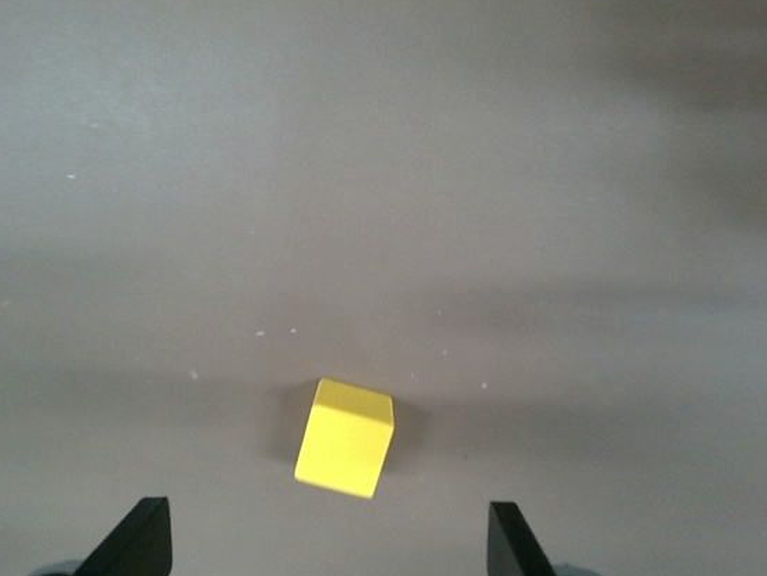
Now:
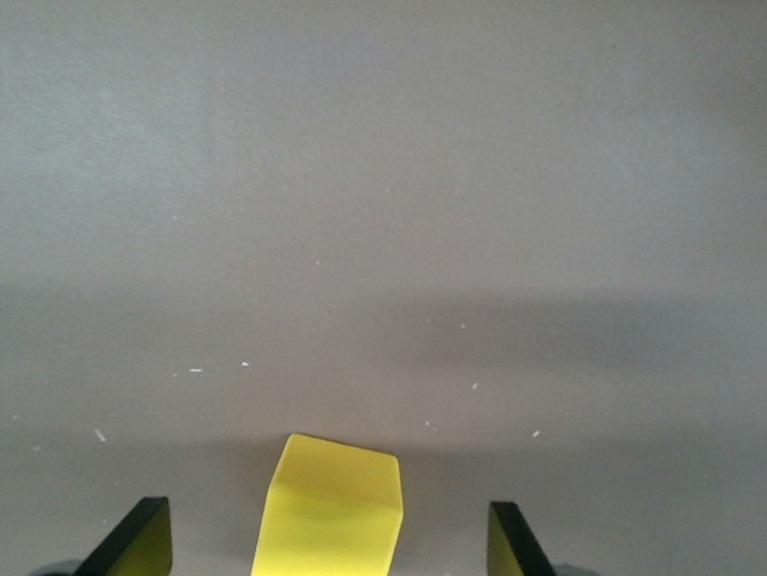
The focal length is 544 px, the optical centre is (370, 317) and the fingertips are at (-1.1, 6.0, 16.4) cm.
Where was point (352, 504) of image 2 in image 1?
[361, 421]
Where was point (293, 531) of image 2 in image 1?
[325, 435]
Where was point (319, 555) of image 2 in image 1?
[340, 451]
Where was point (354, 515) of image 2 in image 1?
[363, 427]
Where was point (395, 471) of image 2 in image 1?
[390, 405]
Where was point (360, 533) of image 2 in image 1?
[366, 439]
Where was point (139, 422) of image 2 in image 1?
[220, 366]
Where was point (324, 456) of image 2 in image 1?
[343, 392]
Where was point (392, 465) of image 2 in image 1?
[388, 402]
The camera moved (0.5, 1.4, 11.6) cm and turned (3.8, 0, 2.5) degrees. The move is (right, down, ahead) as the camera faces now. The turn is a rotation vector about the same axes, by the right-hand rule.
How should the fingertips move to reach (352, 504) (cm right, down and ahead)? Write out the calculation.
Same point in image 1: (361, 421)
Lens distortion: small
Corrected for the turn = (361, 421) rotated by (-3.8, 0, -2.5) degrees = (366, 459)
Shift in y = 459 − 504 = -45 px
Pixels from centre = 459 − 317 = 142 px
Depth = (focal length × move down − pixels from centre × move ahead) / shift = (544 × 1.4 − 142 × 11.6) / (-45) = (761.6 − 1647.2) / (-45) = -885.6 / (-45) = 19.7 cm
Right of the camera = (x − centre x) × depth / focal length = (352 − 370) × 19.7 / 544 = -0.7 cm
Down from the camera = (y − centre y) × depth / focal length = (504 − 317) × 19.7 / 544 = 6.8 cm
From the fingertips = (right, down, depth) − fingertips = (-0.7, 6.8, 19.7) − (-1.1, 6.0, 16.4) = (0.4, 0.8, 3.3) cm
Between the fingers? no
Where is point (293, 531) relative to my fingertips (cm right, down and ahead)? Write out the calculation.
Same point in image 1: (325, 435)
Lens distortion: small
Corrected for the turn = (325, 435) rotated by (-3.8, 0, -2.5) degrees = (330, 475)
Shift in y = 475 − 531 = -56 px
Pixels from centre = 475 − 317 = 158 px
Depth = (focal length × move down − pixels from centre × move ahead) / shift = (544 × 1.4 − 158 × 11.6) / (-56) = (761.6 − 1832.8) / (-56) = -1071.2 / (-56) = 19.1 cm
Right of the camera = (x − centre x) × depth / focal length = (293 − 370) × 19.1 / 544 = -2.7 cm
Down from the camera = (y − centre y) × depth / focal length = (531 − 317) × 19.1 / 544 = 7.5 cm
From the fingertips = (right, down, depth) − fingertips = (-2.7, 7.5, 19.1) − (-1.1, 6.0, 16.4) = (-1.6, 1.5, 2.7) cm
Between the fingers? no
